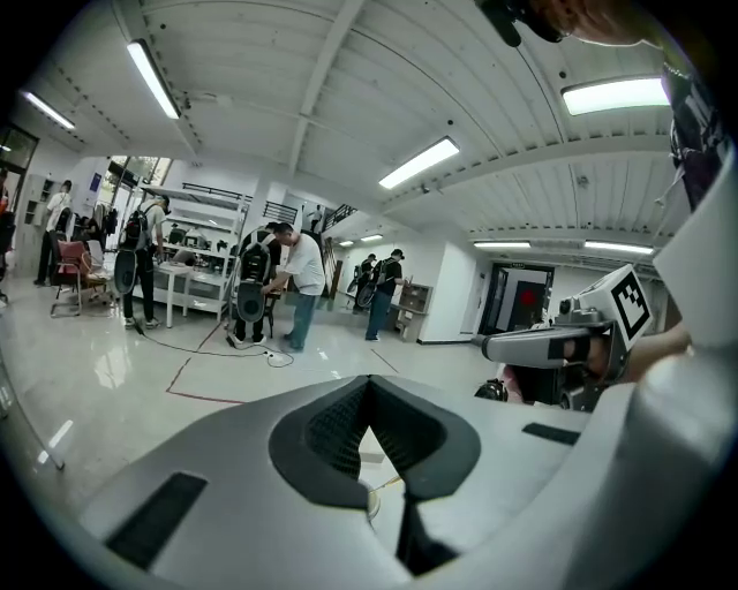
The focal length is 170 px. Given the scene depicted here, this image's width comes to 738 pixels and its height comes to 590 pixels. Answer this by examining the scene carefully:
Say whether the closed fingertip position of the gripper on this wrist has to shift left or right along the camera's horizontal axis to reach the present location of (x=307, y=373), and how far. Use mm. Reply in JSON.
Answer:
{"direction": "left", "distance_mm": 640}

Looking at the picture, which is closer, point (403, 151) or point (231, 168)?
point (403, 151)

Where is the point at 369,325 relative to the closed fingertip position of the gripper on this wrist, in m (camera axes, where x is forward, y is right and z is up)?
(3.276, 0.062, -0.586)

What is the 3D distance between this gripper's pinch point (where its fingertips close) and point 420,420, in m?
0.046

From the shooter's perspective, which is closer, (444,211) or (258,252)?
(258,252)

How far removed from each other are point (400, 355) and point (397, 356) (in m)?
0.092

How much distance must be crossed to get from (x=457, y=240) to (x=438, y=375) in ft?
10.075

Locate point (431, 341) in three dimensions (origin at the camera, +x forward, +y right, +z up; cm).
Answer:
(392.5, 157.3, -116.2)

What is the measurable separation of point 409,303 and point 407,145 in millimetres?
3241

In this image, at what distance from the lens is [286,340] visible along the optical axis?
7.760ft

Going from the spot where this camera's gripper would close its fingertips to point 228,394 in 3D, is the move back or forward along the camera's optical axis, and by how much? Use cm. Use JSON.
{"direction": "forward", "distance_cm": 94.3}

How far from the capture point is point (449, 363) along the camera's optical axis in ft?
9.635

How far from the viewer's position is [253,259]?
1722 millimetres

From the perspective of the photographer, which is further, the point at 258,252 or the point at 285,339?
the point at 285,339

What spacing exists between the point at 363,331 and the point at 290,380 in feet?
7.917

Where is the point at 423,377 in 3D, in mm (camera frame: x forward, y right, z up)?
(2250, 816, -1194)

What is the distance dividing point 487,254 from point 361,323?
4.277 meters

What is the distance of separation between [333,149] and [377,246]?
365.7 cm

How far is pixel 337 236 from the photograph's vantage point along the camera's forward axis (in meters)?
5.832

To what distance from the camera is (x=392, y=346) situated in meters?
3.273

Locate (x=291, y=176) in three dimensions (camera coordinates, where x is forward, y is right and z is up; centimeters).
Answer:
(278.5, -141.6, 221.1)

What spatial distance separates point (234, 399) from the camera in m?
1.037

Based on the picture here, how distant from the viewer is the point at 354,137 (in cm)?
180.2

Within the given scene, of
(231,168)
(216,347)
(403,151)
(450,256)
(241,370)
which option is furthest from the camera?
(450,256)

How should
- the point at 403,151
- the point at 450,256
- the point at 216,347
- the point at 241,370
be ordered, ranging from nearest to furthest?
1. the point at 241,370
2. the point at 216,347
3. the point at 403,151
4. the point at 450,256

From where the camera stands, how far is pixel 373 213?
12.083 ft

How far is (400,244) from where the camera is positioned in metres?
4.774
